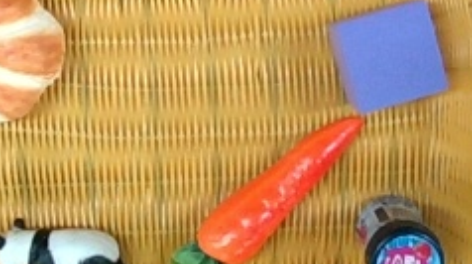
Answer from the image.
From this photo, how wide is the purple cube? Round it.
Answer:
6 centimeters
What's the distance between the basket at (201,66) and the purple cube at (389,62)? Round it.
Answer:
14 centimeters
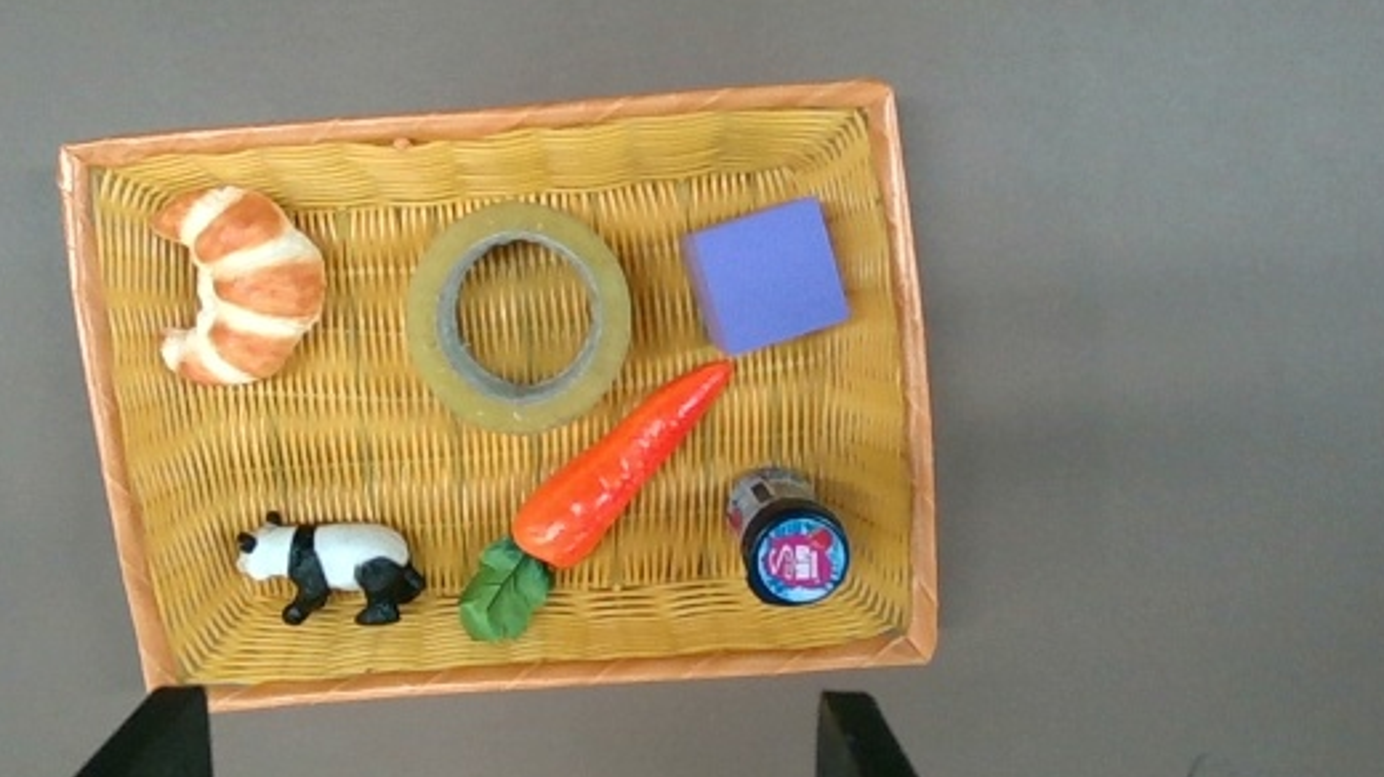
From this photo, how wide is the basket? Round it.
Answer:
28 centimeters
What's the distance between the purple cube at (762,270) and the basket at (342,437)? Round it.
Answer:
24 centimeters
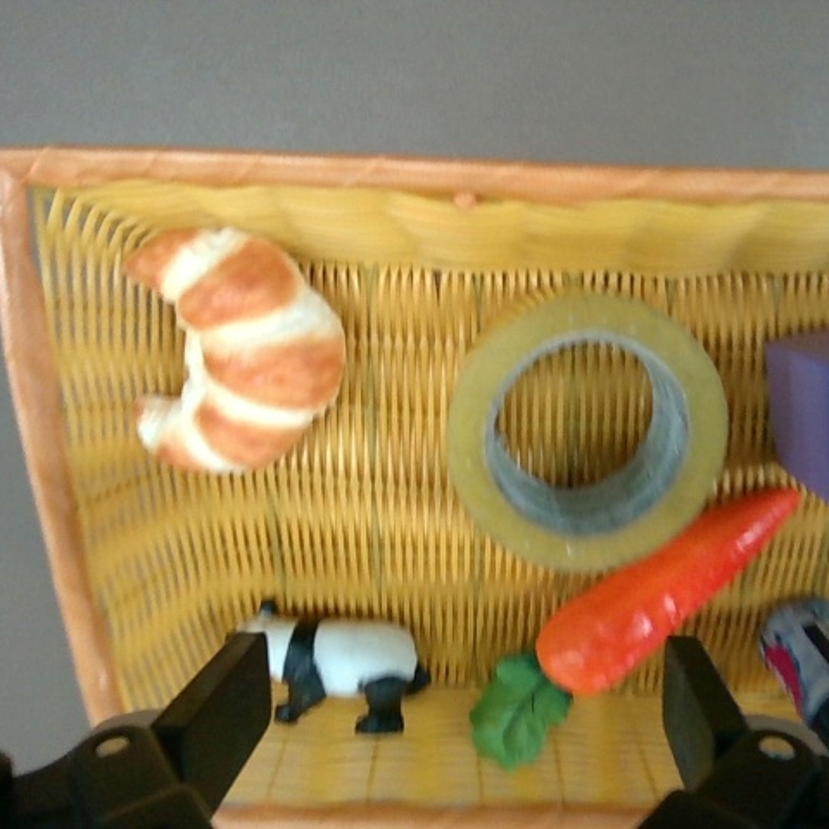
What's the distance between the tape at (603,525) and the basket at (423,249)? Round it.
Answer:
14 centimeters
